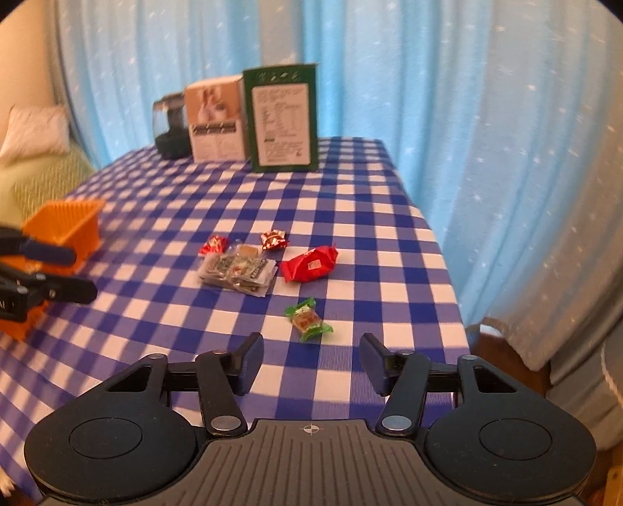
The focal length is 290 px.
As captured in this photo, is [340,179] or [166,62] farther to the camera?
[166,62]

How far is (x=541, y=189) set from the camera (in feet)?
2.019

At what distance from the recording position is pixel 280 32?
550 mm

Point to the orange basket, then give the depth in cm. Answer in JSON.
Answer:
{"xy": [66, 226], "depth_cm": 39.0}

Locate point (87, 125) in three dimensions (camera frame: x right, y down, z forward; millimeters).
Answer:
(-1186, -764, 1059)

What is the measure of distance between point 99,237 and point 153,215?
10.7 cm

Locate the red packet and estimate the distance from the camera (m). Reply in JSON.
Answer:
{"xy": [310, 266], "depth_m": 0.304}

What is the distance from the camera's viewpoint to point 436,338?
0.250 m

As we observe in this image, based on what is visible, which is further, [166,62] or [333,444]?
[166,62]

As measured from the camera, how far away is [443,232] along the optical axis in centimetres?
84.6

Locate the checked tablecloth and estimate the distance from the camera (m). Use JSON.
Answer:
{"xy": [234, 195], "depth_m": 0.463}

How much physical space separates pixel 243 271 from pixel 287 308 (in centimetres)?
6.5

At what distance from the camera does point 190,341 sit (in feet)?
0.844

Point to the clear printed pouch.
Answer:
(238, 273)

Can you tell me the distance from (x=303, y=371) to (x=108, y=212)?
0.486 m

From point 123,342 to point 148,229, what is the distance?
21.4 cm

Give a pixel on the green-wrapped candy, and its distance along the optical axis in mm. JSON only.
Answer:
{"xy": [308, 320], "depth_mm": 257}

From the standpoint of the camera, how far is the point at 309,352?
0.814 feet

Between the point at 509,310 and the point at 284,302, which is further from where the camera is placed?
the point at 509,310

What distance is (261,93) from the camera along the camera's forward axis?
42.7 cm

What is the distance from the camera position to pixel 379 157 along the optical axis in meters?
0.590

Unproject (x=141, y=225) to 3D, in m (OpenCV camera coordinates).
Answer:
(-0.275, -0.071, 0.413)
